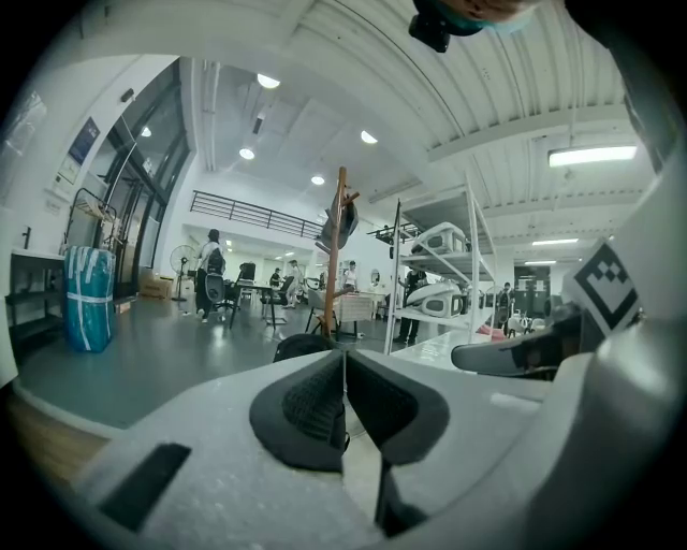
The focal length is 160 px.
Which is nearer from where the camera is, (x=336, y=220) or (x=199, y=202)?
(x=336, y=220)

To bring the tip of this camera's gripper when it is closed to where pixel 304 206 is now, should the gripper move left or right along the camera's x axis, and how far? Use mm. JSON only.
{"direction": "left", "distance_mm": 1745}

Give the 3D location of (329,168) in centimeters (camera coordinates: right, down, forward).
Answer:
(-54.6, -374.1, 525.7)

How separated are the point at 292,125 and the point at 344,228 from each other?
495.6 cm

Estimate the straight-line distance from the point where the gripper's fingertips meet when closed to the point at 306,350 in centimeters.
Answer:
49.7

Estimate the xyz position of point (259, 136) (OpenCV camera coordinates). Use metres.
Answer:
(-2.557, -4.056, 3.696)

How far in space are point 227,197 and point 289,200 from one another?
2.437 metres

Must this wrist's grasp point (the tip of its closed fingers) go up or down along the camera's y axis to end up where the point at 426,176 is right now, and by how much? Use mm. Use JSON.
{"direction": "up", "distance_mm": 1365}

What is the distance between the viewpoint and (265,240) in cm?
566.0

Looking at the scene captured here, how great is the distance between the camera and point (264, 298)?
2975 millimetres

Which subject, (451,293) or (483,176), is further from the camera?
(483,176)

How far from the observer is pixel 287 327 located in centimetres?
285.0

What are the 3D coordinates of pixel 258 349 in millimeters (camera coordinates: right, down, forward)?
(-1112, 1017, 1829)

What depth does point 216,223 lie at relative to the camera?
4568 mm

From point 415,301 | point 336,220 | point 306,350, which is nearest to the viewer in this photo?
point 306,350

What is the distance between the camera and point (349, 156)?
15.081 ft

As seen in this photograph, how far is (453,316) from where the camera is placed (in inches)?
38.47

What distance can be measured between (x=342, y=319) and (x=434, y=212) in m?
1.894

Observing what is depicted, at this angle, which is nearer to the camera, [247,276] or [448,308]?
[448,308]

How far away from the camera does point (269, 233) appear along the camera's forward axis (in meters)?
5.794

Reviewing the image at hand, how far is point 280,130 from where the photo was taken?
3.590m

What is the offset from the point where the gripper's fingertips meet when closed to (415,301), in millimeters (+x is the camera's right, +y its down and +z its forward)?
(530, 172, 1029)

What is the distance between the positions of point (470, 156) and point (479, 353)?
2.609 m

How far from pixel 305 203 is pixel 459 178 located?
6.087 meters

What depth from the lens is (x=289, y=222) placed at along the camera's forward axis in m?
6.332

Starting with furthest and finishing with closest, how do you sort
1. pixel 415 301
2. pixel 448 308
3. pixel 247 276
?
pixel 247 276, pixel 415 301, pixel 448 308

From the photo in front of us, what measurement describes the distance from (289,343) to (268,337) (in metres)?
2.099
